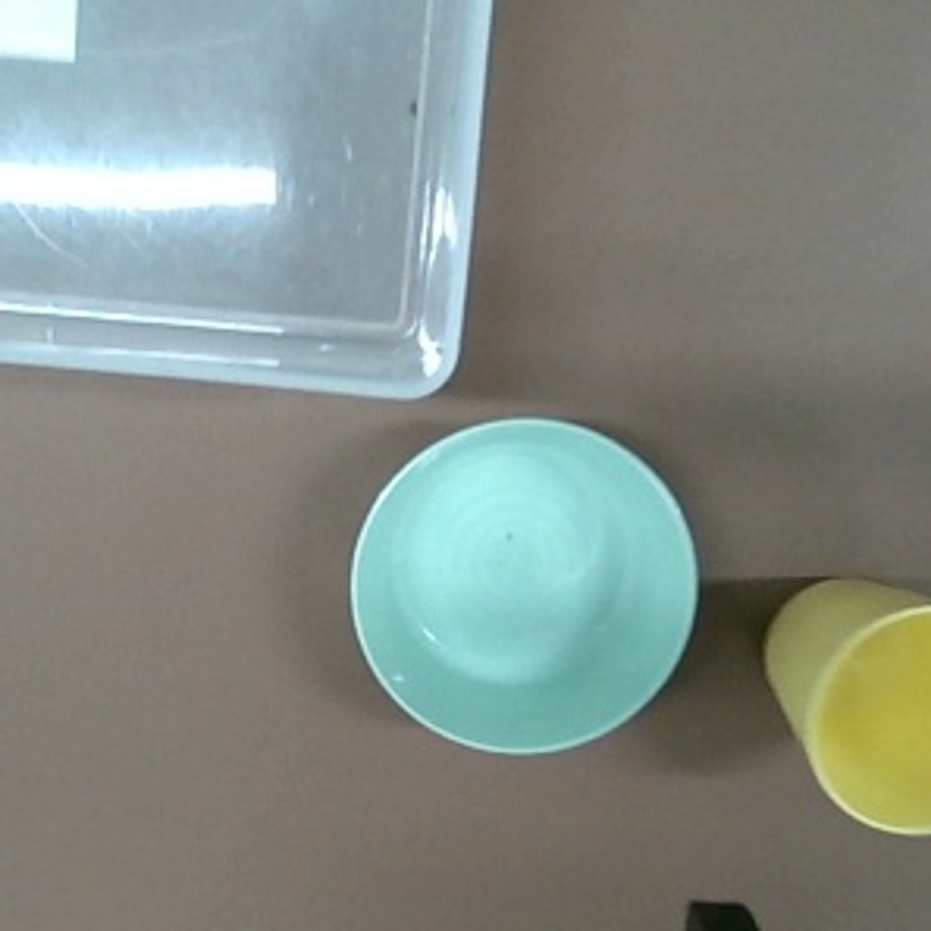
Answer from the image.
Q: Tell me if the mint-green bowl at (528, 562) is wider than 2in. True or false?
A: true
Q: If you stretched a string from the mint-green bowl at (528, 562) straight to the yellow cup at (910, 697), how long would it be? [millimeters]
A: roughly 151mm
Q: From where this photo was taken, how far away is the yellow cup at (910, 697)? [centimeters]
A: roughly 45.3cm
